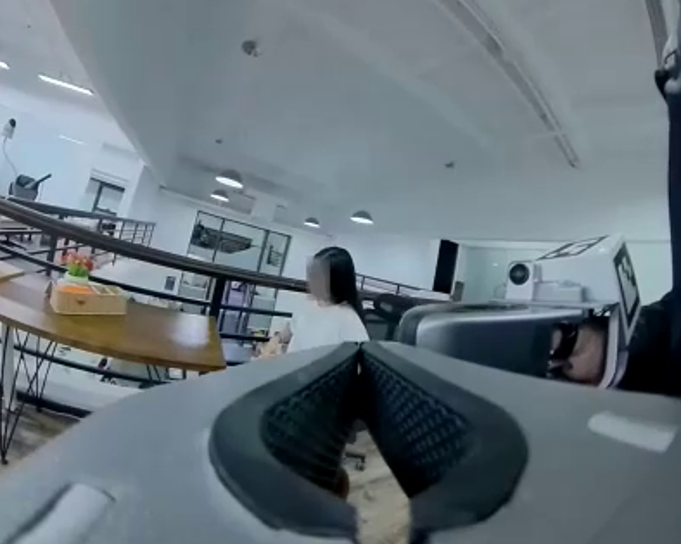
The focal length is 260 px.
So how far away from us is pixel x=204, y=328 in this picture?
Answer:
1.21 m
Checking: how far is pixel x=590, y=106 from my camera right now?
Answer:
1.95 m
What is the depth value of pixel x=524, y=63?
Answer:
1.73 m
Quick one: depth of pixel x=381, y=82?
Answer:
2.73 m
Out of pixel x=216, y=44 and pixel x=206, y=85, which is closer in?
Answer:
pixel x=216, y=44
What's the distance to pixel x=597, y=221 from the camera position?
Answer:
3.18 m
